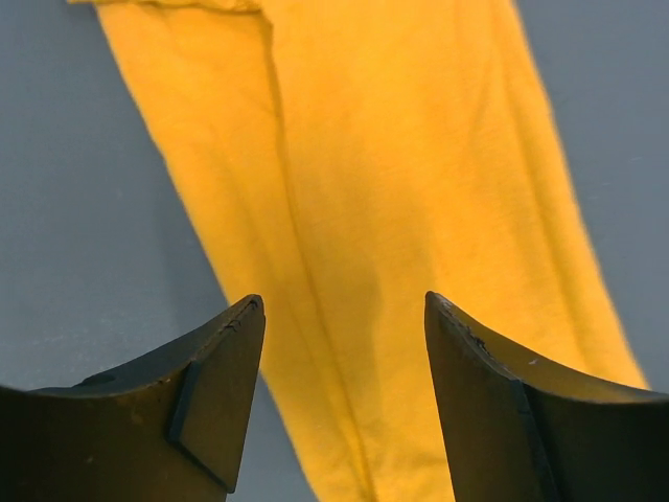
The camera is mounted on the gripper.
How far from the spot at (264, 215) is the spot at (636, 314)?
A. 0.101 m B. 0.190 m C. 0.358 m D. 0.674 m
B.
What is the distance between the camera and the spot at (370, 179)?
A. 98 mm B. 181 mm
B.
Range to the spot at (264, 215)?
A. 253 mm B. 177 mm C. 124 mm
B.
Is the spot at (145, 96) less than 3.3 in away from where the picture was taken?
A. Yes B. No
B.
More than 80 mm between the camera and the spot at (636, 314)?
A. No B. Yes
B.
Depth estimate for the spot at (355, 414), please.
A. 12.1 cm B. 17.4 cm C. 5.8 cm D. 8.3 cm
B.
